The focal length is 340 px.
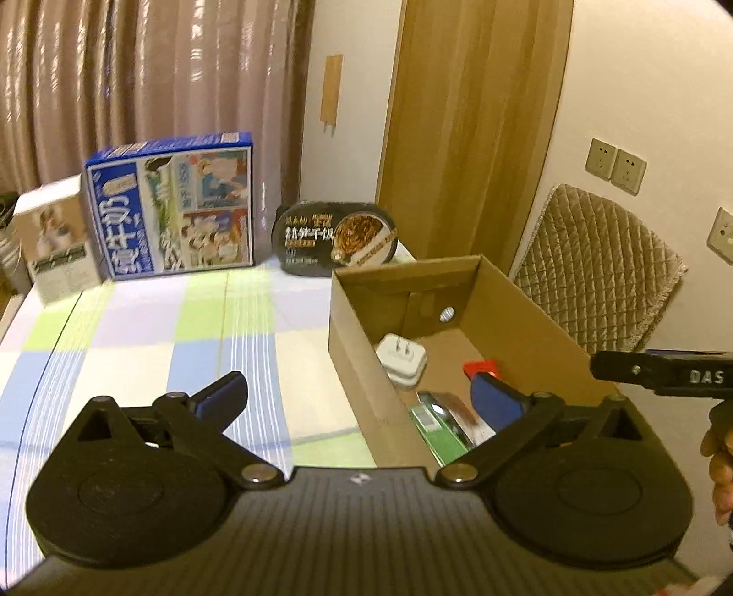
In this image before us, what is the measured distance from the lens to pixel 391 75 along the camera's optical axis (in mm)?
580

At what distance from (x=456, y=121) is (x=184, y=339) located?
2.212 feet

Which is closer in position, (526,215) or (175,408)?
(175,408)

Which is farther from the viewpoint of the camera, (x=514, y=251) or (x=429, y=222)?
(x=514, y=251)

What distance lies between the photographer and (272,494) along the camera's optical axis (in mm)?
53

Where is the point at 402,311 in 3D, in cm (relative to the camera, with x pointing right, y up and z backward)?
(5.4, -2.5, -44.3)

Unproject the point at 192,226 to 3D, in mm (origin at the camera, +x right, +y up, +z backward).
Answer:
(-273, 107, -503)

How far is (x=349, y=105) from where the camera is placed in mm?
797

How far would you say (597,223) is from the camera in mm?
652

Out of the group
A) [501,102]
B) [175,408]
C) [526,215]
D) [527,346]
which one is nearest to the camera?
[175,408]

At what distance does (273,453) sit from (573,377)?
330mm

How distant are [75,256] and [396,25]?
2.376ft

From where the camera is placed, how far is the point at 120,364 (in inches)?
14.56

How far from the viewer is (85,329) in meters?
0.40

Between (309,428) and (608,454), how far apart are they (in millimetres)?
339

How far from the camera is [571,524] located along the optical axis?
1.55 inches

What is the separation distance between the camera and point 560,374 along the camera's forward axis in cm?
32.9
